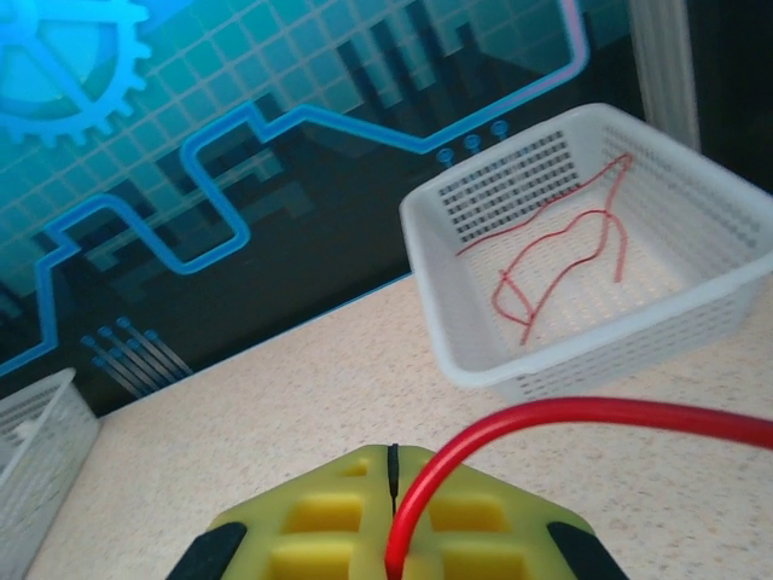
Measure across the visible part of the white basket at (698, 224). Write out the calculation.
Real size ~ 26.3 cm
Edge pixels: (426, 313), (747, 182)
Size in the image = sqrt((747 - 426)**2 + (313 - 182)**2) = 347 px
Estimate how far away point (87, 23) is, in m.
0.492
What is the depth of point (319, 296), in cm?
71.1
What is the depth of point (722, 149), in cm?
53.3
